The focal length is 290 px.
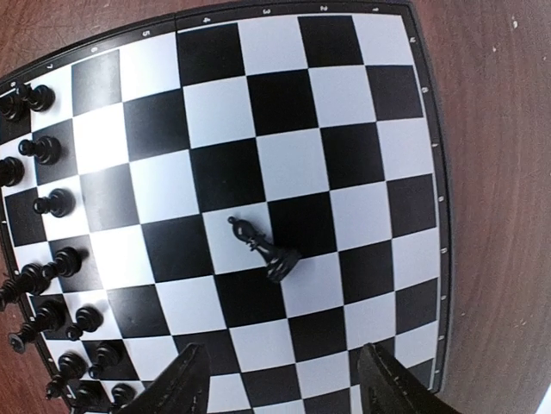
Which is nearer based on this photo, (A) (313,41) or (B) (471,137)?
(A) (313,41)

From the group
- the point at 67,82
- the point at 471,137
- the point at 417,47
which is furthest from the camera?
the point at 471,137

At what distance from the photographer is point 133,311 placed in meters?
0.139

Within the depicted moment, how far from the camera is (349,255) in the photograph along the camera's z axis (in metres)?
0.149

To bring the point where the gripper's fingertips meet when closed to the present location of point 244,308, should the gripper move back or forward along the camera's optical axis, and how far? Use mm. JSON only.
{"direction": "forward", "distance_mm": 53}

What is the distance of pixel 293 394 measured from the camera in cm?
15.5

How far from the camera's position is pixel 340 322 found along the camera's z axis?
152 millimetres

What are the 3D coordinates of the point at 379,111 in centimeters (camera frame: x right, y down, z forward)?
(5.2, -4.9, 14.3)

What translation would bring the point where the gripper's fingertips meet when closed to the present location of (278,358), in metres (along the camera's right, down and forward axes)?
(-0.002, 0.032, 0.059)

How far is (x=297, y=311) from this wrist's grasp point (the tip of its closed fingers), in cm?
5.7

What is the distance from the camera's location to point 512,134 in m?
0.174

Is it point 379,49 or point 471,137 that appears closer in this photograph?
point 379,49

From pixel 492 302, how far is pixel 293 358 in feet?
0.561

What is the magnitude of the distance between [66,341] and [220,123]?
163 mm

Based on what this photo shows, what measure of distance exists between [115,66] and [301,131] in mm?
104

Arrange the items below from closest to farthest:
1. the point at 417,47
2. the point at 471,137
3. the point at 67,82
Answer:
1. the point at 67,82
2. the point at 417,47
3. the point at 471,137

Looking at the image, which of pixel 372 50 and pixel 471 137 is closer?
pixel 372 50

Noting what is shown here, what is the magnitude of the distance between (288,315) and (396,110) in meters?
0.124

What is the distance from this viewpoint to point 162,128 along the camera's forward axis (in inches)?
5.19

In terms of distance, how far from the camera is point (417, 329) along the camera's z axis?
0.160 meters

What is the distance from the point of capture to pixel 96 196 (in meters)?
0.131

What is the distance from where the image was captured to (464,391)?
196 mm

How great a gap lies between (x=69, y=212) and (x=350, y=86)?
6.45 inches

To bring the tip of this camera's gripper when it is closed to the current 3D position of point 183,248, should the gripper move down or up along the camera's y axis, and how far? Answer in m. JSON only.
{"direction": "up", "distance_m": 0.033}

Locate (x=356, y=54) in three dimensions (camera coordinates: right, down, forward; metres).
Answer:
(0.041, -0.080, 0.139)

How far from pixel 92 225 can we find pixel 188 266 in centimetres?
5.7

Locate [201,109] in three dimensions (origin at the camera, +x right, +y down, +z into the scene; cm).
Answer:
(-3.8, -4.6, 13.3)
